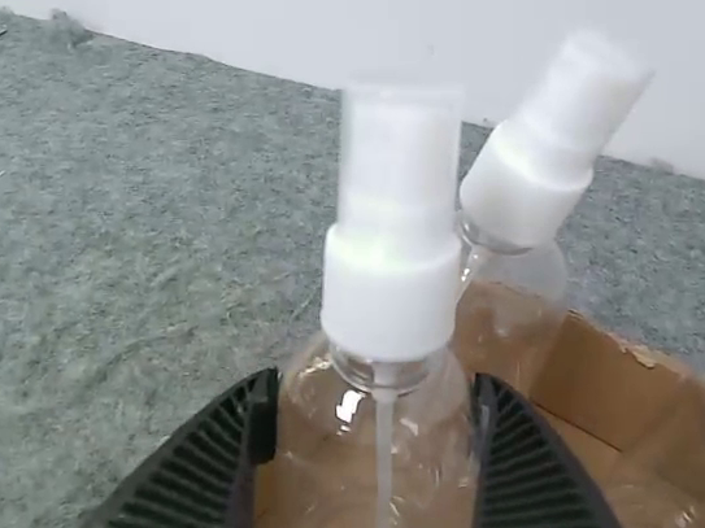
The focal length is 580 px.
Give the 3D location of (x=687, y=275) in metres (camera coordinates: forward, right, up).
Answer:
(0.341, 0.197, -0.007)

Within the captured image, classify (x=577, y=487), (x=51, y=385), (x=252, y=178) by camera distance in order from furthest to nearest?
(x=252, y=178), (x=51, y=385), (x=577, y=487)

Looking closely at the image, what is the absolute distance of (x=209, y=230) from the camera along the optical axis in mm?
330

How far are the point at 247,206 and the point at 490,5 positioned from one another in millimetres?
185

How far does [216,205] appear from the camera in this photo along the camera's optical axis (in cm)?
34.3

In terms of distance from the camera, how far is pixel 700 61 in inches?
12.98

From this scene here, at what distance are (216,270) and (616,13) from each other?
0.852 ft

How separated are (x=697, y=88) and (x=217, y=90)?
0.310 meters

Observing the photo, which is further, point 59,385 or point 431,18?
point 431,18

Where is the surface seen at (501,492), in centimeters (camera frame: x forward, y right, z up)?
(9.0, 2.3, -3.6)

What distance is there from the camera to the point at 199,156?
372 millimetres

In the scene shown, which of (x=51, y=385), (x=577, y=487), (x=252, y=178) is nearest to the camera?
(x=577, y=487)

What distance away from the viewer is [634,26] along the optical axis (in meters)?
0.324

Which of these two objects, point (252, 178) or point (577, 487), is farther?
point (252, 178)

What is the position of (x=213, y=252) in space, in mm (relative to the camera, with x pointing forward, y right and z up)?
(319, -75, 6)

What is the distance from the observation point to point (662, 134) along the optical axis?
37.0 centimetres

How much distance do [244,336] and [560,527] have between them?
0.211 meters

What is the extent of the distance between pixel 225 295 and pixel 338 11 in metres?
0.209

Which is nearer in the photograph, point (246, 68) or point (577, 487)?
point (577, 487)

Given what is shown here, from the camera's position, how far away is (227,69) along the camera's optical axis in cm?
44.0

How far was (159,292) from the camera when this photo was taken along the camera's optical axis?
0.300 meters

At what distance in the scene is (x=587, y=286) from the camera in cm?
33.7

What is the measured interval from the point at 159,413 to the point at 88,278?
9.7 cm
